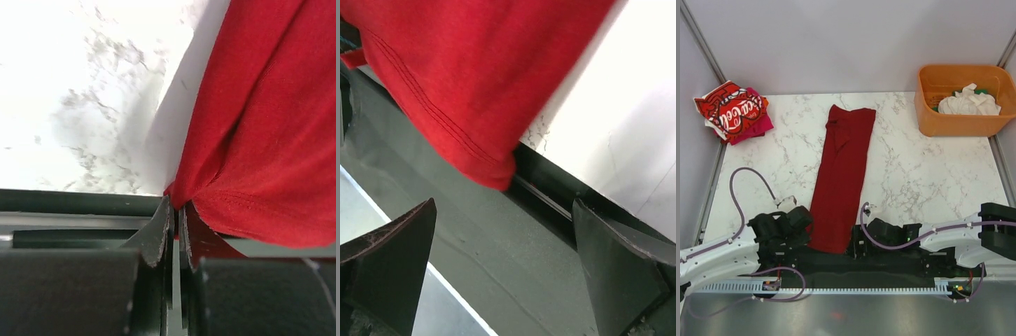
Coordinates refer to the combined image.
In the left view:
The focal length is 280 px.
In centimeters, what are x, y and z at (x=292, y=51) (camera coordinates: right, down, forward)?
(5.8, -5.4, 12.4)

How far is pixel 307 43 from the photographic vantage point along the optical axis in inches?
4.88

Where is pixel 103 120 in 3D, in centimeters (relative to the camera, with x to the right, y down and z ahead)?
(-2.9, -2.2, 12.6)

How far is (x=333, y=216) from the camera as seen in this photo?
0.610 ft

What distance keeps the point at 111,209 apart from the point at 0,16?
9.9cm

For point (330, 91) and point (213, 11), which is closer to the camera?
point (213, 11)

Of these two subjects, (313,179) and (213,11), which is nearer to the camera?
(213,11)

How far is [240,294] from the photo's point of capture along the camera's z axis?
30 millimetres

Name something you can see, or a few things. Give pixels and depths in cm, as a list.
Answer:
- shirt (288, 140): 14.4 cm

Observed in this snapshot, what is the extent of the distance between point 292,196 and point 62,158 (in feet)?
0.437

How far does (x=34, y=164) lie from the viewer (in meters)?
0.130

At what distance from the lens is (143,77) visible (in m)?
0.120

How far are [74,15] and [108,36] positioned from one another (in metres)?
0.014

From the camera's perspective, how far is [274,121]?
0.138 metres

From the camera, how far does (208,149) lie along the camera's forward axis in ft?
0.431

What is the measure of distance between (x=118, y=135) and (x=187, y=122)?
0.034m

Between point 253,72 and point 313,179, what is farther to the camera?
point 313,179

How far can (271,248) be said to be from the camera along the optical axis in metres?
0.203
